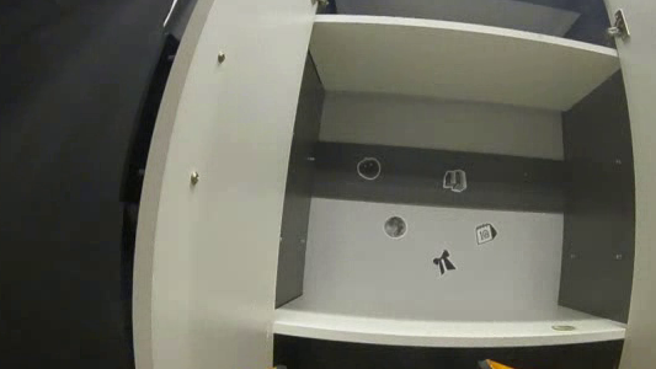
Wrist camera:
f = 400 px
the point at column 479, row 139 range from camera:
73.2 cm.
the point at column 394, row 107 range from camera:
75.9 cm.
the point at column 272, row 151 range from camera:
44.7 cm.
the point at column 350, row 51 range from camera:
65.7 cm.
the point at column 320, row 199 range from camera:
74.8 cm.
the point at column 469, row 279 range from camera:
69.3 cm.
